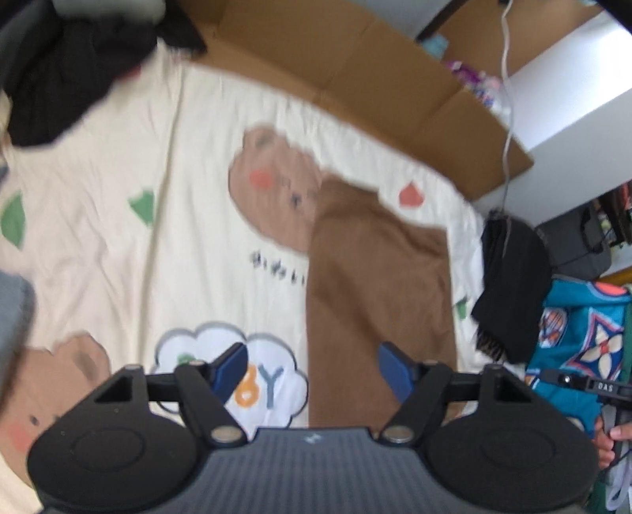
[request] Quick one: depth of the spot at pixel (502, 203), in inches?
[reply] It's roughly 23.3 in from the lens.
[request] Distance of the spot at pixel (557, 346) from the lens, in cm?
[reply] Estimated at 49.7 cm.
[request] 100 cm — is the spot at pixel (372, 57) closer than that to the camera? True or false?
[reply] true
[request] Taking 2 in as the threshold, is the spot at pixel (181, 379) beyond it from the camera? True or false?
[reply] true
